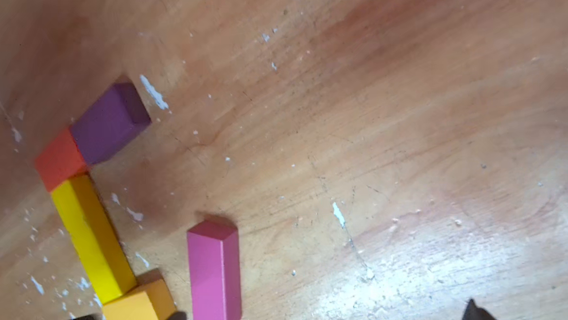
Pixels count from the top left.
Q: Find the true width of the long yellow bar at (77, 200). Roughly is fine.
A: 33 mm or so.
Q: distance from the orange rectangular block at (60, 164) to the purple rectangular block at (115, 119)? Roughly is fine.
A: Best guess: 77 mm.
Q: Compare the purple rectangular block at (115, 119) with the long yellow bar at (77, 200): which one is closer to the camera?
A: That's the purple rectangular block.
Q: In the real world, how long is the long yellow bar at (77, 200)? Roughly is fine.
A: Roughly 90 mm at its longest.
Q: Please compare the orange rectangular block at (60, 164) and the pink block at (213, 247) and say which is nearer to the camera.
A: The pink block is closest.
